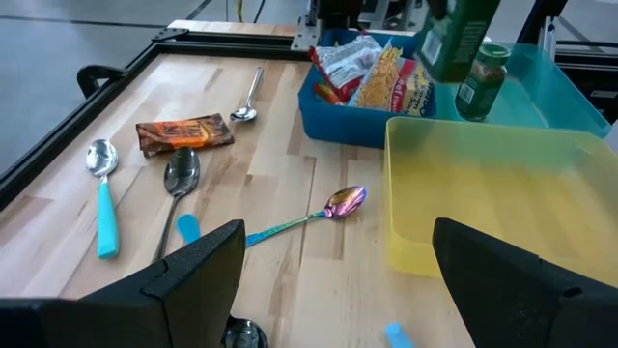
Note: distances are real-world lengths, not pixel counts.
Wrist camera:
measured distance the spot at <583, 132> to the spot at <520, 282> - 42.5 cm
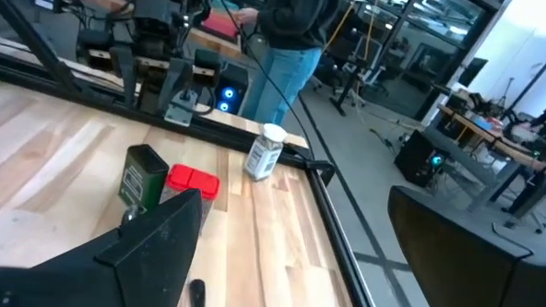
measured distance the spot at <443, 198> to the spot at <338, 75> - 268.0 cm
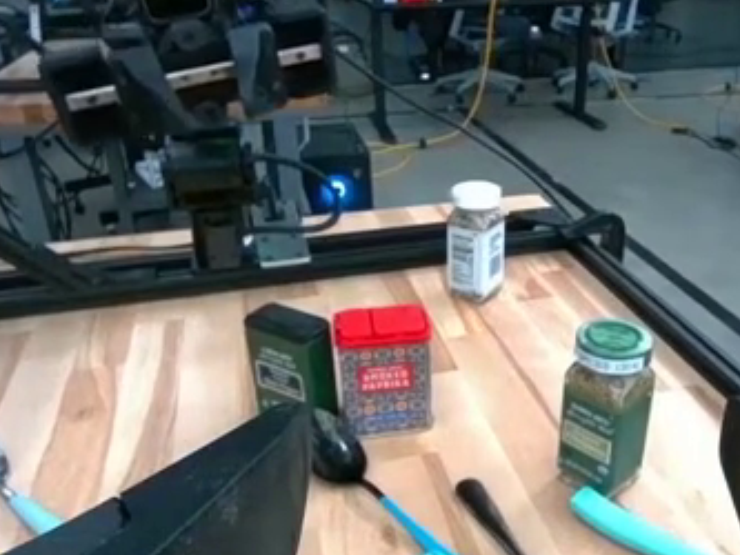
measured distance the spot at <492, 147> to the spot at <227, 283> - 349.7 cm
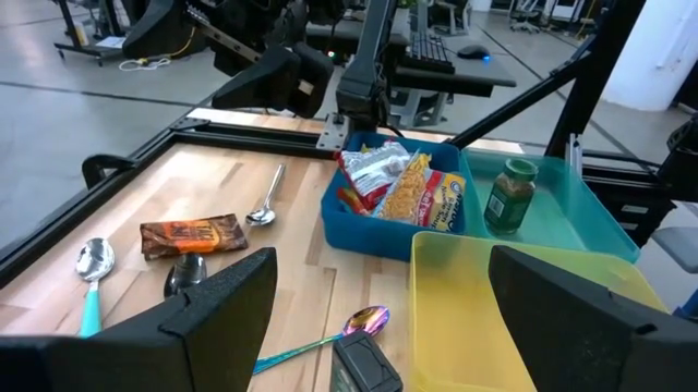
measured distance the spot at <218, 227> to the spot at <456, 117> - 218.1 cm
